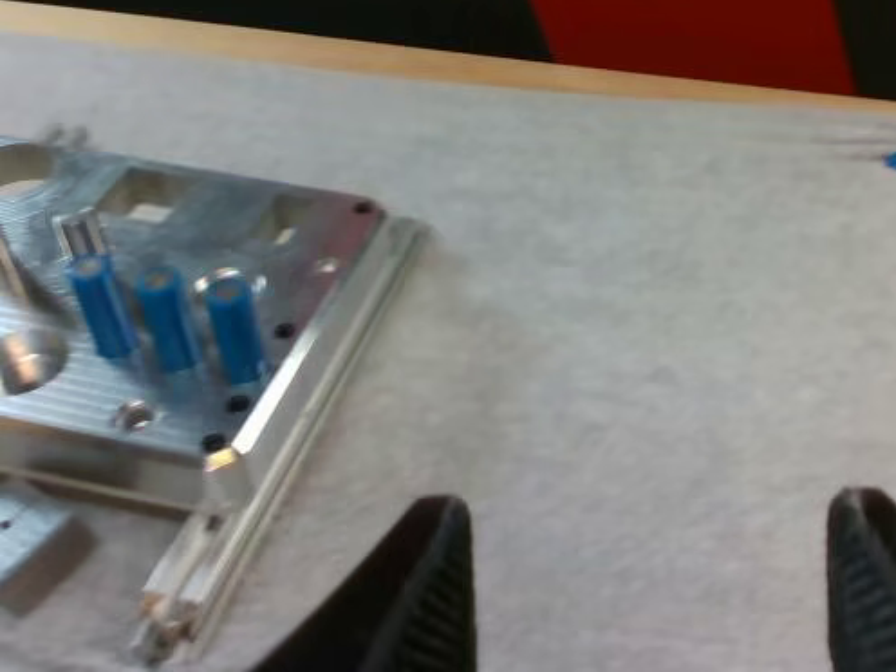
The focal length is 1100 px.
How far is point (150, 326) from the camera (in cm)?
46.9
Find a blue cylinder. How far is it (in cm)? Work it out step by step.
Pixel: (94, 282)
Endpoints: (84, 254), (121, 356)
Size in pixels = sqrt((121 - 84)^2 + (356 - 254)^2) = 109 px
Actual size ≈ 4.9 cm
Depth = focal length * actual size / size in pixels = 1100 * 4.9 / 109 = 49.4 cm
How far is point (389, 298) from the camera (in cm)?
59.7
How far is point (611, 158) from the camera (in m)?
0.71
